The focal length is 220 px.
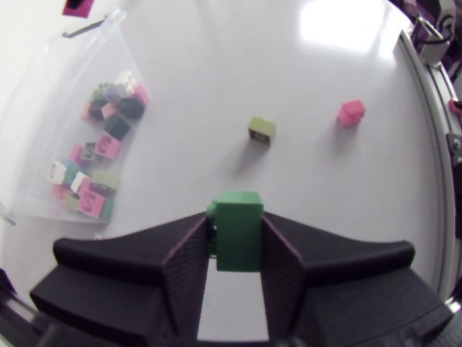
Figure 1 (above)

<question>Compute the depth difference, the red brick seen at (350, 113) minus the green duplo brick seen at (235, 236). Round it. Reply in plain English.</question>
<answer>The depth of the red brick seen at (350, 113) exceeds that of the green duplo brick seen at (235, 236) by 0.16 m.</answer>
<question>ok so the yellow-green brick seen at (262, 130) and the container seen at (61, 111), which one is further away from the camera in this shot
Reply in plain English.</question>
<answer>Of the yellow-green brick seen at (262, 130) and the container seen at (61, 111), the one with the larger depth is the yellow-green brick.</answer>
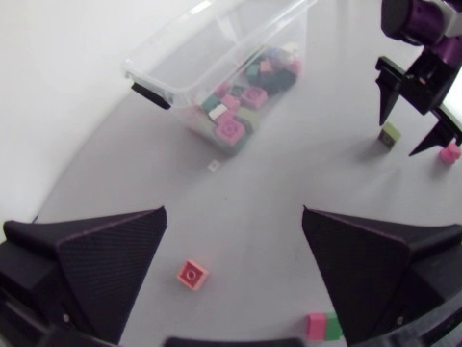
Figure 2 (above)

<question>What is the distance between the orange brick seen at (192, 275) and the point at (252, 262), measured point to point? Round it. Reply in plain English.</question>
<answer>The estimated distance from the point at (252, 262) to the orange brick seen at (192, 275) is 0.09 m.</answer>
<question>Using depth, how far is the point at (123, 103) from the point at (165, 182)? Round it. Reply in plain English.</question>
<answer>The segment joining the point at (123, 103) and the point at (165, 182) has a length of 0.32 m.</answer>
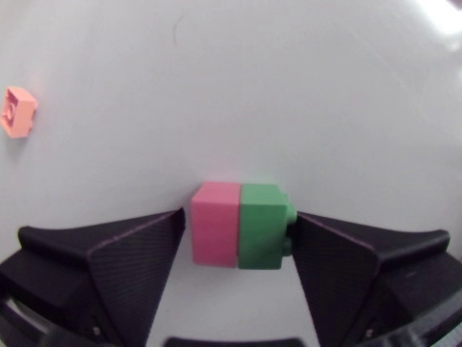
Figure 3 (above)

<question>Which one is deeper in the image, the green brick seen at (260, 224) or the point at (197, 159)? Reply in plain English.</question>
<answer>Between the point at (197, 159) and the green brick seen at (260, 224), the object deeper in the scene is the point at (197, 159).</answer>
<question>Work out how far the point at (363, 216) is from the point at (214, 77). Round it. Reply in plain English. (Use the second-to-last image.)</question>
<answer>Taking depth into account, the point at (363, 216) and the point at (214, 77) are 0.26 m apart.</answer>
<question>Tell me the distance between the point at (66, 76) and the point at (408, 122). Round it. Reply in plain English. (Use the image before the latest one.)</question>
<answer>The estimated distance from the point at (408, 122) to the point at (66, 76) is 0.74 m.</answer>
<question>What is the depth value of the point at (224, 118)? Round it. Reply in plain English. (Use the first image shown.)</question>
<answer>The estimated depth of the point at (224, 118) from the camera is 0.31 m.</answer>
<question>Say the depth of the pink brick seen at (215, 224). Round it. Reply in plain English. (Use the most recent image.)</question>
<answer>The pink brick seen at (215, 224) sits 0.08 m from the camera.</answer>
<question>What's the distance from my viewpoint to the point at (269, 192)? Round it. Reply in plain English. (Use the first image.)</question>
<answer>Measured from the camera, the point at (269, 192) is 0.27 m away.</answer>
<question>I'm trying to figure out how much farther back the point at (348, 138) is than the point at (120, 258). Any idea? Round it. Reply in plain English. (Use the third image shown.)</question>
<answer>How much farther the point at (348, 138) is than the point at (120, 258) from the camera: 0.05 m.</answer>
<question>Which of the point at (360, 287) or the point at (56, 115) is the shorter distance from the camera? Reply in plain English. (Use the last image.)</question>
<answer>Comparing how far the point at (360, 287) and the point at (56, 115) are from the camera, the nearer is the point at (360, 287).</answer>
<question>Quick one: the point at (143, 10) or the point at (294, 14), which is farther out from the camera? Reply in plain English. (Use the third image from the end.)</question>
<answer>When the point at (294, 14) and the point at (143, 10) are compared by camera distance, the farther is the point at (143, 10).</answer>
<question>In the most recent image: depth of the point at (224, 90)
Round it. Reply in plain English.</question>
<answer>The camera sees the point at (224, 90) at a depth of 0.11 m.</answer>
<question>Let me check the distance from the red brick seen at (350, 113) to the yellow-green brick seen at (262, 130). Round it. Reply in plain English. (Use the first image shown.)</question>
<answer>Measured in 3D, the distance from the red brick seen at (350, 113) to the yellow-green brick seen at (262, 130) is 0.12 m.</answer>
